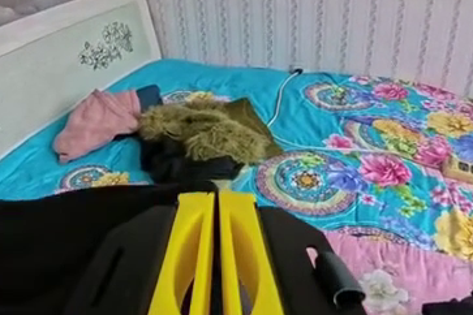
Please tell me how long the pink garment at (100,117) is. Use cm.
approx. 41.8 centimetres
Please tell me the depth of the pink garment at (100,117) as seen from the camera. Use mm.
approx. 1500 millimetres
